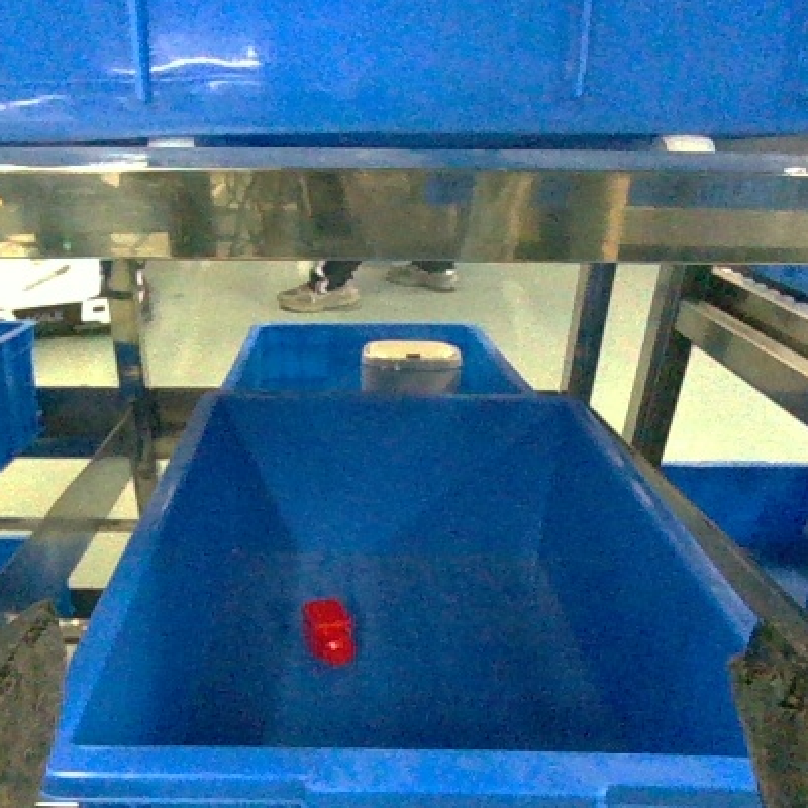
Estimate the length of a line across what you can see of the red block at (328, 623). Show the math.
Real span ≈ 5.6 cm
Opposite edges: (326, 598), (332, 666)
Apparent span = sqrt((332 - 326)^2 + (666 - 598)^2) = 68 px
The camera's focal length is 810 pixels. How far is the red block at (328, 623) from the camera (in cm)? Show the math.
Distance from the camera = focal length * real span / apparent span = 810 * 5.6 / 68 = 66.7 cm
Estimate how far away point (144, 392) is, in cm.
116.9
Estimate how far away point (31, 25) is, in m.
0.335
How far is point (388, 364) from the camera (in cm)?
103.0
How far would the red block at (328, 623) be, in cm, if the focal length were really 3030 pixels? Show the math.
Distance from the camera = focal length * real span / apparent span = 3030 * 5.6 / 68 = 249.5 cm
